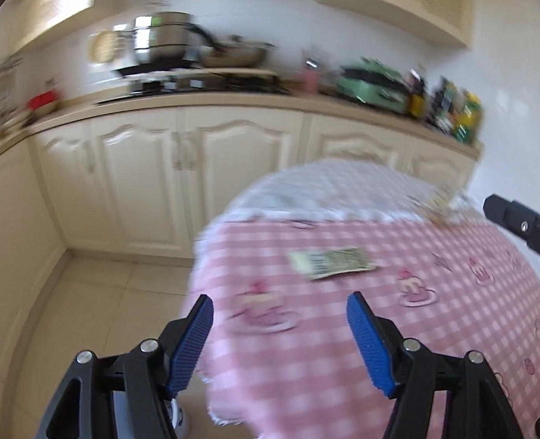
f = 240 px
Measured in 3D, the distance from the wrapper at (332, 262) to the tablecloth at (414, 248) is 127 millimeters.
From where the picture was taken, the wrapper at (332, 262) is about 236 millimeters away.
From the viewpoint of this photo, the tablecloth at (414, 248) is 269 millimeters away.
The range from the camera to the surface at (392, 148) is 782 millimeters.
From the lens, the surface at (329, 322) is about 178 millimeters away.
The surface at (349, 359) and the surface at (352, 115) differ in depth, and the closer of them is the surface at (349, 359).
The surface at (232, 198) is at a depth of 903 millimeters.
